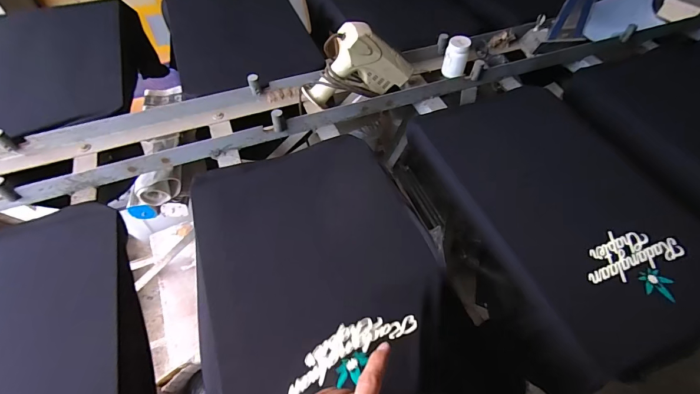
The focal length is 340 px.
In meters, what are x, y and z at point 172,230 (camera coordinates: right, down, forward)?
(-0.691, 0.132, 1.324)

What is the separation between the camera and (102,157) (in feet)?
2.795

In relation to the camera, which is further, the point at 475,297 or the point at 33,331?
the point at 475,297

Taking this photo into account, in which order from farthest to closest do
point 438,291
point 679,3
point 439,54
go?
point 679,3 > point 439,54 > point 438,291

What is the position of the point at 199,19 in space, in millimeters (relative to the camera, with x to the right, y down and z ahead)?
(-551, -650, 1245)

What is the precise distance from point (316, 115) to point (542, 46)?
719 mm

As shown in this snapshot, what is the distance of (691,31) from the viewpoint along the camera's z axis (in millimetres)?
1168

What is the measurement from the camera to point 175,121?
863mm

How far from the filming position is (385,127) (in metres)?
1.709

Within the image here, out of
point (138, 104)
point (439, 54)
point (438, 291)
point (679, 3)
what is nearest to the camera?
point (438, 291)

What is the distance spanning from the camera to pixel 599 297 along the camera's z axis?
59.5 cm

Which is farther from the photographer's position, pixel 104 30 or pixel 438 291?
pixel 104 30

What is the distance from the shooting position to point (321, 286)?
0.586 m

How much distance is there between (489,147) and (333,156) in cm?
39.7

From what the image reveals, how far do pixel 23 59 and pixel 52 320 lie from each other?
825 mm

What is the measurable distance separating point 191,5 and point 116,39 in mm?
280

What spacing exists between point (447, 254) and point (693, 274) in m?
0.740

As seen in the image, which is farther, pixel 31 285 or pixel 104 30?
pixel 104 30

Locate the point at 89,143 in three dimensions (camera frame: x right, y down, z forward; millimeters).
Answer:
(-628, -128, 820)

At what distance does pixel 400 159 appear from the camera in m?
1.647

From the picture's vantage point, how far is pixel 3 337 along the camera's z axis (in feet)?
2.214

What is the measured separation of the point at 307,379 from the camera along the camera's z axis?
461 millimetres

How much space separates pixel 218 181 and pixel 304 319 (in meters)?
0.355
